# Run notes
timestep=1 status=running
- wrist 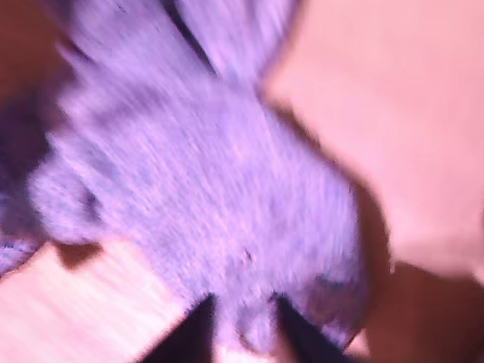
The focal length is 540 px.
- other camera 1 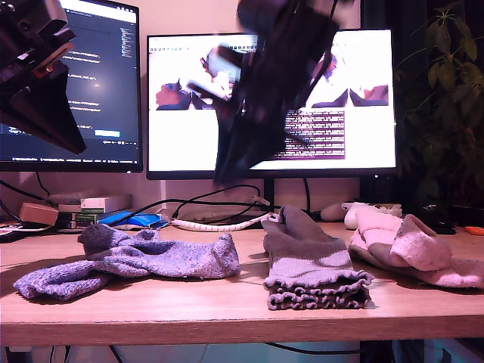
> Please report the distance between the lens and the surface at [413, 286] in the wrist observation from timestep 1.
About 0.205 m
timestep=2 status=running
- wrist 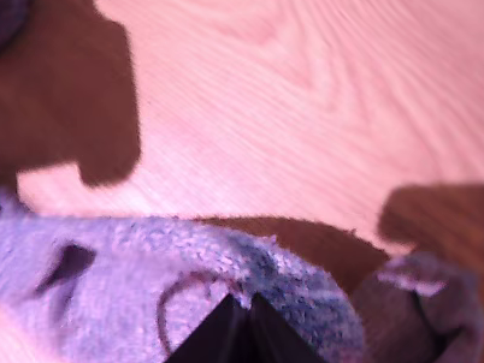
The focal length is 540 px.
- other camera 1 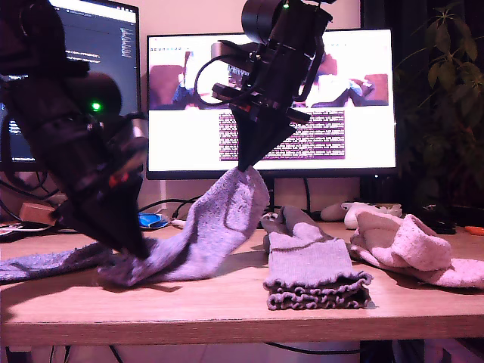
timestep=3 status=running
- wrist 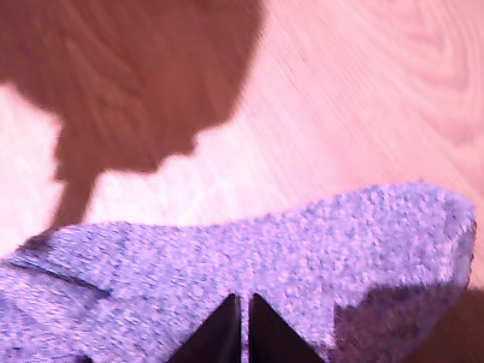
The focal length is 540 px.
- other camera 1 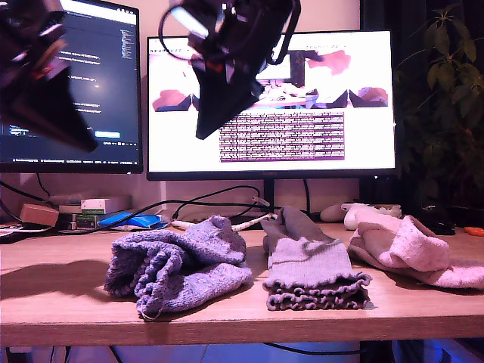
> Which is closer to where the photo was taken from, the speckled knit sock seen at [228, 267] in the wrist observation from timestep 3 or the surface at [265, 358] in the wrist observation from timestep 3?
The surface at [265, 358] in the wrist observation from timestep 3
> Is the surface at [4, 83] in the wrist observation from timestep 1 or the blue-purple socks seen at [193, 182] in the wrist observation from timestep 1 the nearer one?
The blue-purple socks seen at [193, 182] in the wrist observation from timestep 1
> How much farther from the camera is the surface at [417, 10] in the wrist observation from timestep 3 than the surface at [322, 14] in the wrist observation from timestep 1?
0.066 m
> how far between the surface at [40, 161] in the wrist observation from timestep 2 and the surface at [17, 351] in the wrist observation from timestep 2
About 0.089 m
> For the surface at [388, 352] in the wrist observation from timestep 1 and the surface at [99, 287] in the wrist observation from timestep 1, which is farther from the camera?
The surface at [99, 287] in the wrist observation from timestep 1
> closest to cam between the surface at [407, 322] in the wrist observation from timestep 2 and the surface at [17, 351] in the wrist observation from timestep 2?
The surface at [407, 322] in the wrist observation from timestep 2
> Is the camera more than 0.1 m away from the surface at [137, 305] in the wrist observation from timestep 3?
Yes
